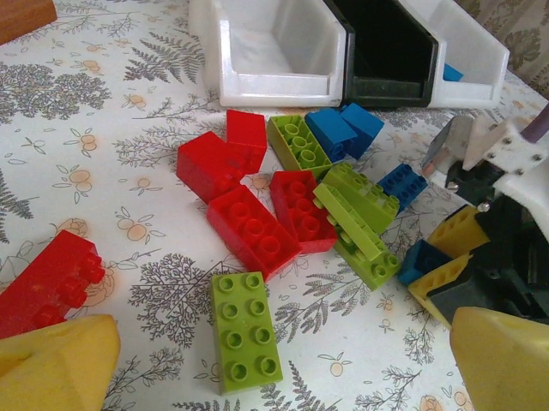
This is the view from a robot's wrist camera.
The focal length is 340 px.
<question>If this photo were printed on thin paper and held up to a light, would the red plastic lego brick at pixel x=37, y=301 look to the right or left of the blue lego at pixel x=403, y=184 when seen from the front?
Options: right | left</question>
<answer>left</answer>
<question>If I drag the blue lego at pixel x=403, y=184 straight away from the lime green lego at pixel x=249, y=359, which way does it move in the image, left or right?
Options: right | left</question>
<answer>right</answer>
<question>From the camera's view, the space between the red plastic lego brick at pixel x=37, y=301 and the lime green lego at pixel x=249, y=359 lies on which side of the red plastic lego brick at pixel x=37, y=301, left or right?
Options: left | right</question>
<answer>right</answer>
